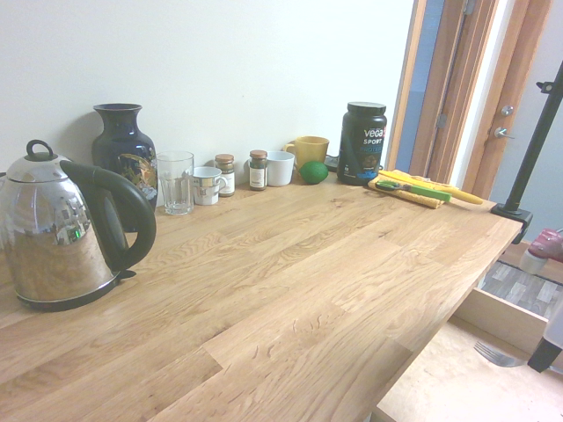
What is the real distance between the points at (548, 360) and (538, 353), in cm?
1.2
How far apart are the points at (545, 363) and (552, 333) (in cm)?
13.1
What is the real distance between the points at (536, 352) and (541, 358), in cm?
0.8
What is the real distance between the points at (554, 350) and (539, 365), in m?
0.04
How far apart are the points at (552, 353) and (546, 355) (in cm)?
0.8
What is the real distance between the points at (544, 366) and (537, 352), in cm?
2.1
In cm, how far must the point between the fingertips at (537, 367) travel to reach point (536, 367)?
0.9
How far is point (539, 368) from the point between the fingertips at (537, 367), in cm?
1.0
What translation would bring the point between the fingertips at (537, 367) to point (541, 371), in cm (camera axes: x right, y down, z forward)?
-0.1, 0.2, -0.9
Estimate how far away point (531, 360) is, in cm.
47.1
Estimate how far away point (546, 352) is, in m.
0.45
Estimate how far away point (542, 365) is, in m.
0.46
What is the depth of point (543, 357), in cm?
45.8
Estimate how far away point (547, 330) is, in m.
0.37
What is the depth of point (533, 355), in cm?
46.7
